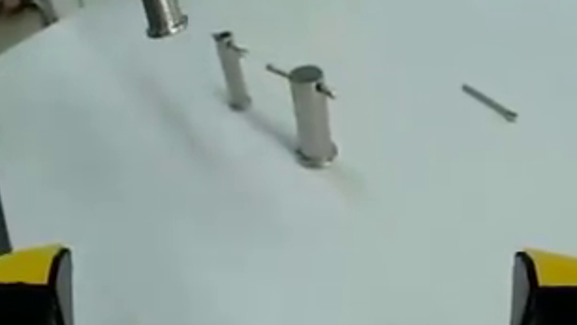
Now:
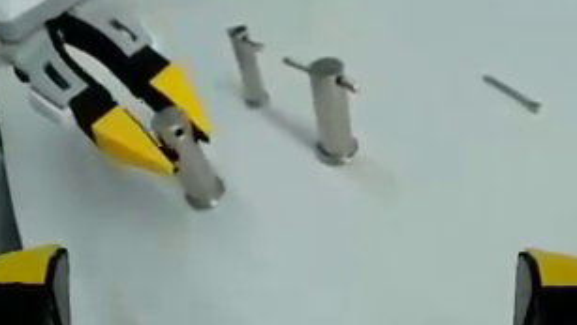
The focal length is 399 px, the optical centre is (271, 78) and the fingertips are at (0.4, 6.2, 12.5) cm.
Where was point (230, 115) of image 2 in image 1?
[213, 118]
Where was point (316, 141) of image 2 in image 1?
[296, 146]
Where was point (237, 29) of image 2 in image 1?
[223, 34]
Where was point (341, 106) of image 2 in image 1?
[320, 112]
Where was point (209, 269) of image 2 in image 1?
[197, 268]
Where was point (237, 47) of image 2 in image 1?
[222, 52]
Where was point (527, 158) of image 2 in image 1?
[504, 166]
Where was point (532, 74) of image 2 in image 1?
[514, 85]
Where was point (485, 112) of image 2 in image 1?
[463, 120]
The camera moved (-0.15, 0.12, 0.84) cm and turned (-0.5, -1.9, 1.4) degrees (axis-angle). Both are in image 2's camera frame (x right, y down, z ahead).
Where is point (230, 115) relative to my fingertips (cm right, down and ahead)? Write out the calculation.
In image 1: (213, 118)
Lens distortion: small
Without the rotation = (213, 118) rotated by (0.5, 1.9, -1.4) degrees = (227, 116)
Parallax in x = 227 - 230 = -3 px, too small to triangulate
Depth ≈ 29.8 cm
Right of the camera = (x - centre x) × depth / focal length = (230 - 271) × 29.8 / 399 = -3.1 cm
Down from the camera = (y - centre y) × depth / focal length = (115 - 78) × 29.8 / 399 = 2.8 cm
From the fingertips = (right, down, depth) - fingertips = (-3.1, 2.8, 29.8) - (0.4, 6.2, 12.5) = (-3.5, -3.4, 17.3) cm
Would the fingertips close on that exact spot? no
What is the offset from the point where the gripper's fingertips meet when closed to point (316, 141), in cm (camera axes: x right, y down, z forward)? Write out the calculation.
In image 1: (296, 146)
Lens distortion: small
Without the rotation = (296, 146) rotated by (0.5, 1.9, -1.4) degrees = (311, 142)
Parallax in x = 311 - 316 = -5 px, too small to triangulate
Depth ≈ 25.7 cm
Right of the camera = (x - centre x) × depth / focal length = (316 - 271) × 25.7 / 399 = 2.9 cm
Down from the camera = (y - centre y) × depth / focal length = (141 - 78) × 25.7 / 399 = 4.1 cm
From the fingertips = (right, down, depth) - fingertips = (2.9, 4.1, 25.7) - (0.4, 6.2, 12.5) = (2.5, -2.1, 13.2) cm
Would the fingertips close on that exact spot? no
